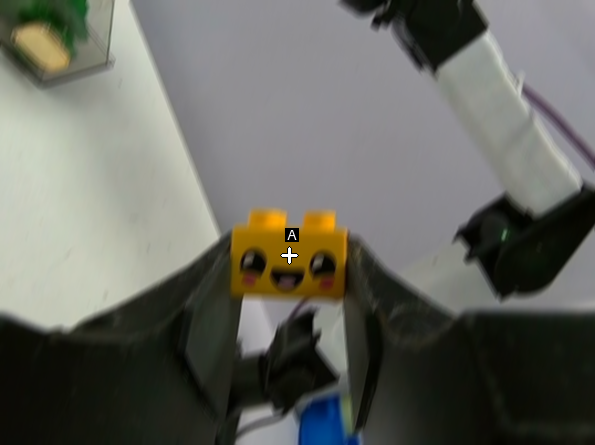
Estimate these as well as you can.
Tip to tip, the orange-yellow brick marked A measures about 3.2 cm.
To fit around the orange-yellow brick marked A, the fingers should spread 2.0 cm.
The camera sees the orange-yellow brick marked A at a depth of 12.2 cm.
